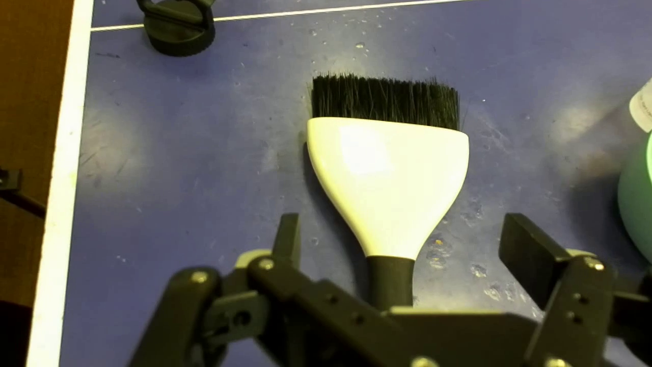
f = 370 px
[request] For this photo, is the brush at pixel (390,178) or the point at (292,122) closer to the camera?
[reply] the brush at pixel (390,178)
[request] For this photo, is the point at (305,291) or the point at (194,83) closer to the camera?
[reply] the point at (305,291)
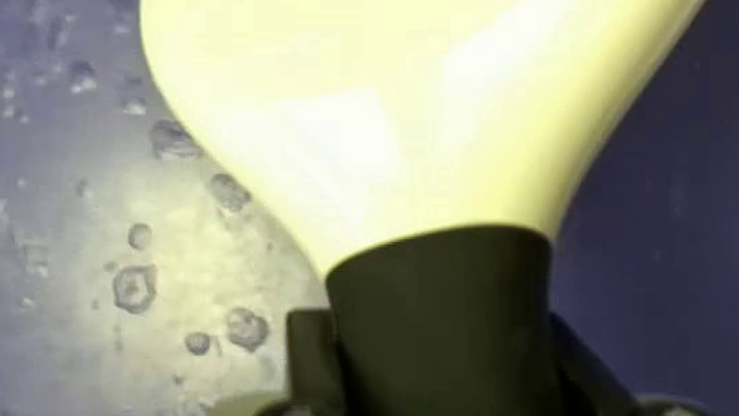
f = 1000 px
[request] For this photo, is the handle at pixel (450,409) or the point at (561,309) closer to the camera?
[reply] the handle at pixel (450,409)
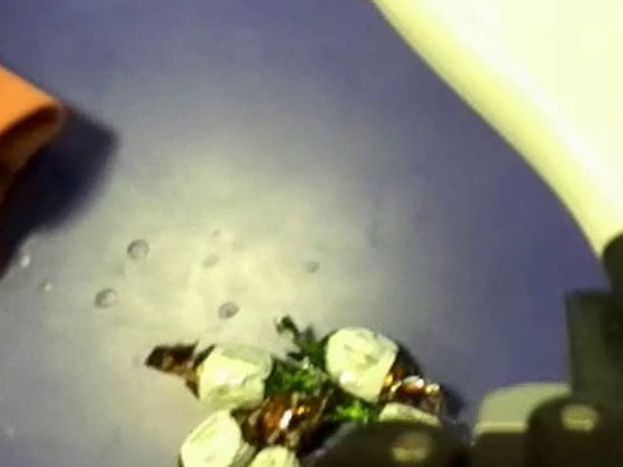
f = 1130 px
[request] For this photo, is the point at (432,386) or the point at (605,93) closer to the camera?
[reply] the point at (605,93)
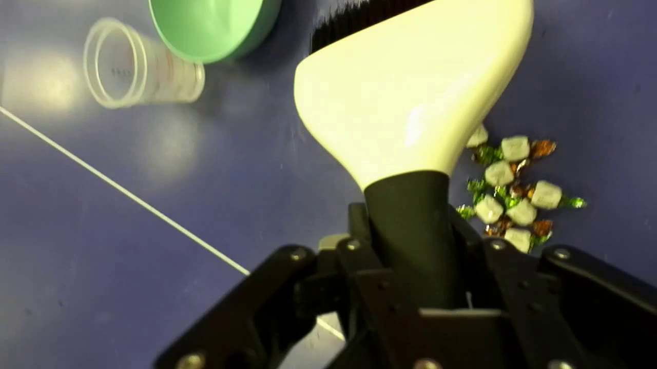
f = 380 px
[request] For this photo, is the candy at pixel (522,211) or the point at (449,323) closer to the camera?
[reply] the point at (449,323)
